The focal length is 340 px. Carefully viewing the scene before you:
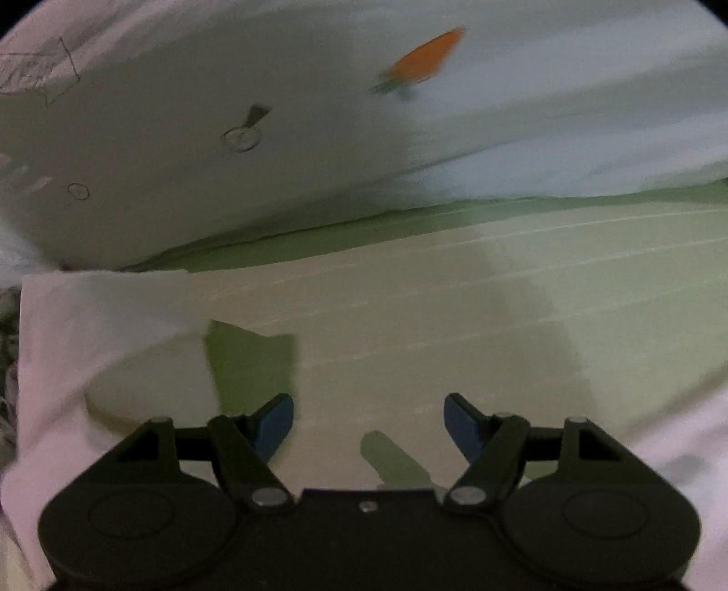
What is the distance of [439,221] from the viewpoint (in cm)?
29.9

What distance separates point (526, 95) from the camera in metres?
0.181

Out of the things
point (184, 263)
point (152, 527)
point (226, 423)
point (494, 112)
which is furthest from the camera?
point (184, 263)

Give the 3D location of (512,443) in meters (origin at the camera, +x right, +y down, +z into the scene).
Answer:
(0.035, 0.032, 0.075)

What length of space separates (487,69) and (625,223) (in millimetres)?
202

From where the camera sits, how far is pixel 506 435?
0.080 meters

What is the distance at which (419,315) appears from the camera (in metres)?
0.247

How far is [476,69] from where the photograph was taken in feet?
0.548

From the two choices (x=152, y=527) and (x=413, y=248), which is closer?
(x=152, y=527)

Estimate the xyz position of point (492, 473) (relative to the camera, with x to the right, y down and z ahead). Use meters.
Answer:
(0.025, 0.033, 0.062)

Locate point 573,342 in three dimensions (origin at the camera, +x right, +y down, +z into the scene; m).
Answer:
(0.137, 0.020, 0.201)

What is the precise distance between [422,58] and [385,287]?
0.567 ft

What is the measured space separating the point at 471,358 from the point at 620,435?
114mm

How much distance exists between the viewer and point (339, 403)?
0.219 meters

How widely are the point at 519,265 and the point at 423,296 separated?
8.3 cm

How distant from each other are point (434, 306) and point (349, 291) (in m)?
0.071

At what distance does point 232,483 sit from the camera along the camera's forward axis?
57mm

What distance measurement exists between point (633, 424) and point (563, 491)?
168mm

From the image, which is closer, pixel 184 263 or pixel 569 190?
pixel 569 190

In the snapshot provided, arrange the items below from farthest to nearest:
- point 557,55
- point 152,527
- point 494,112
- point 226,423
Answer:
point 494,112 → point 557,55 → point 226,423 → point 152,527

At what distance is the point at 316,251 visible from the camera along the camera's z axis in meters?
0.312

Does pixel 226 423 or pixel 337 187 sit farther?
pixel 337 187

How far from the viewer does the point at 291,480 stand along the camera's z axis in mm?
191
